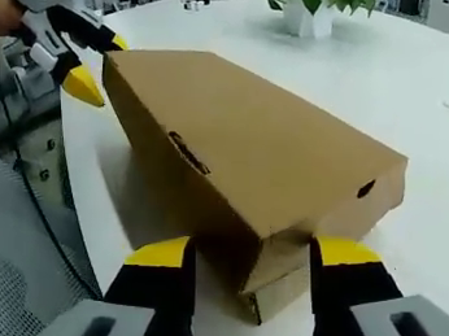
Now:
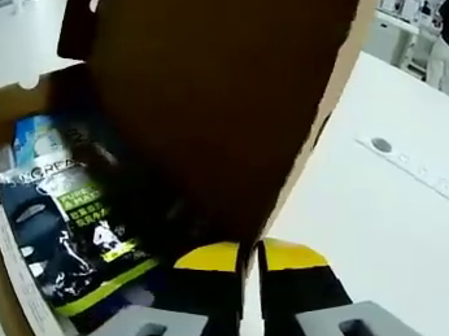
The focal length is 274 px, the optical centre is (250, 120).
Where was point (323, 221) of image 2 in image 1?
[431, 166]
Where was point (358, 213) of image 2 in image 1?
out of view
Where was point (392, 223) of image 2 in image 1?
out of view
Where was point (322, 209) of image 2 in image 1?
[429, 158]
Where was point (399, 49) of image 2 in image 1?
out of view
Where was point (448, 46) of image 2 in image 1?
out of view
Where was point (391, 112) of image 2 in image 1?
out of view
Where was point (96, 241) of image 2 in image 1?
hidden
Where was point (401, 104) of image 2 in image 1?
out of view
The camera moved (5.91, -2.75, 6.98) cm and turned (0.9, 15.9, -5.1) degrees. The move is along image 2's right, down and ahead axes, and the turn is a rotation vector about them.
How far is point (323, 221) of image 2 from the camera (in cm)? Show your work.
Match in image 1: (431, 166)
Lens distortion: too large to triangulate
Depth ≈ 27.6 cm
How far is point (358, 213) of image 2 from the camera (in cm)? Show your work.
Match in image 1: out of view, so can't triangulate
Depth ≈ 29.2 cm
